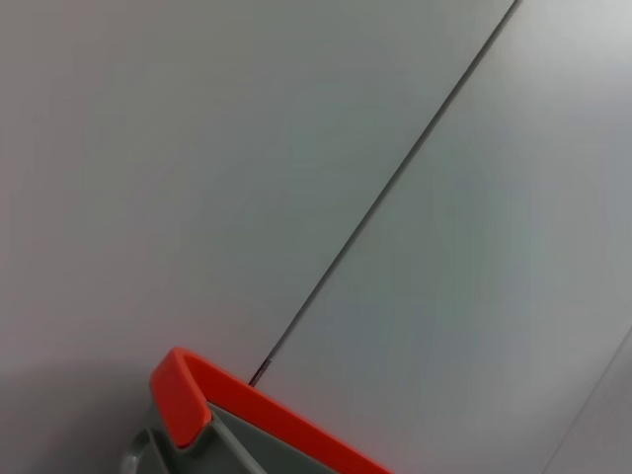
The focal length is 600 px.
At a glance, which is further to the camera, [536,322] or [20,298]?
[536,322]

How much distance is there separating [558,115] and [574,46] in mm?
68

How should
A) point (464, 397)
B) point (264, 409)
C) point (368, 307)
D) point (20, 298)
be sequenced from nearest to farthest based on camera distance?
point (20, 298), point (264, 409), point (368, 307), point (464, 397)

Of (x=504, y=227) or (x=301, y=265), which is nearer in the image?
(x=301, y=265)

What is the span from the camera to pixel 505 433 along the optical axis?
64.9 cm

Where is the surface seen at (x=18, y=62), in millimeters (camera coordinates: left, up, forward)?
(183, 112, 382)

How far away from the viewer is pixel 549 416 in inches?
26.76

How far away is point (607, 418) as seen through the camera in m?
0.73

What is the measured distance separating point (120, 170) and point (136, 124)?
1.32 inches

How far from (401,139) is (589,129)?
0.24 metres

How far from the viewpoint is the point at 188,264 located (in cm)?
45.3

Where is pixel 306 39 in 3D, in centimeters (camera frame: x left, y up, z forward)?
(0.2, 15.6, 46.9)

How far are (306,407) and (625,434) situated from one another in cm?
47.0

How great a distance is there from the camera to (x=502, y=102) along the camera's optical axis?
571 mm

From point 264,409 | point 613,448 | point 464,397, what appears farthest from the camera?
point 613,448

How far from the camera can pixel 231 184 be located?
459 millimetres

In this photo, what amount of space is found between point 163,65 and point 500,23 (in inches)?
12.43

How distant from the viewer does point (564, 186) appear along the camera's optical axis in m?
0.63

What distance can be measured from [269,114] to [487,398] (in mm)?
376

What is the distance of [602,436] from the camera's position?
73.3 centimetres

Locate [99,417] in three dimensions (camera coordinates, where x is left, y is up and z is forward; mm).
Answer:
(153, -128, 440)

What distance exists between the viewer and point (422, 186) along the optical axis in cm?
54.4

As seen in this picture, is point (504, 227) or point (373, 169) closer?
point (373, 169)
